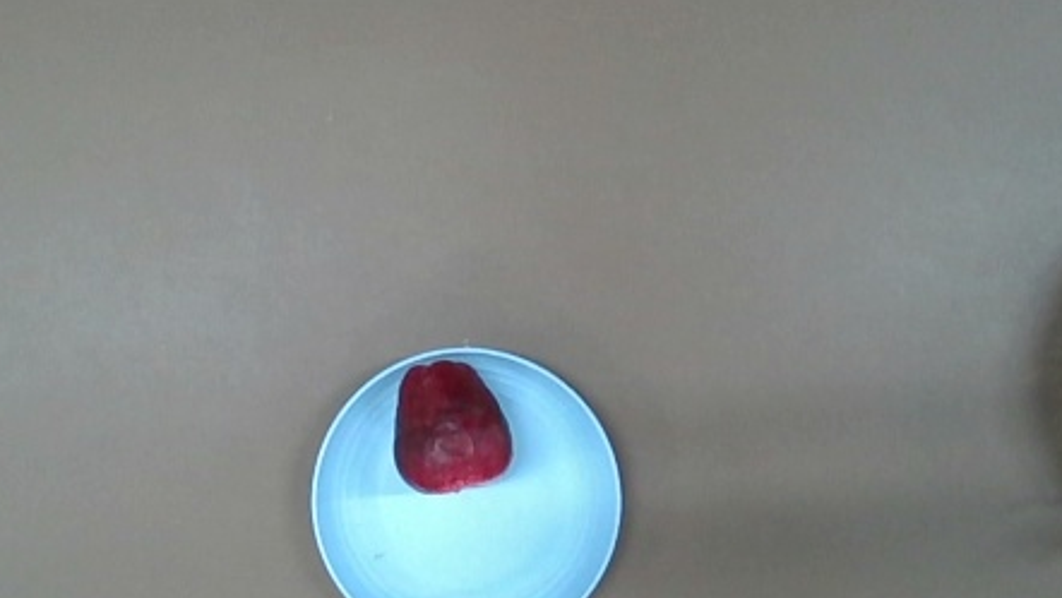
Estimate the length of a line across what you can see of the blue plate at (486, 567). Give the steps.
True size ≈ 19.9 cm
Edges: (313, 501), (621, 501)
Apparent size = 621 - 313 = 308 px
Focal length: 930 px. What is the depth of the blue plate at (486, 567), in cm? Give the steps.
Distance from the camera = focal length · true size / apparent size = 930 · 19.9 / 308 = 60.1 cm
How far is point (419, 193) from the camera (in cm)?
61.4
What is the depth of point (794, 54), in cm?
60.9
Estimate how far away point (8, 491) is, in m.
0.624
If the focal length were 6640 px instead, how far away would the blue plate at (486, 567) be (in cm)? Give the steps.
Distance from the camera = focal length · true size / apparent size = 6640 · 19.9 / 308 = 429.0 cm
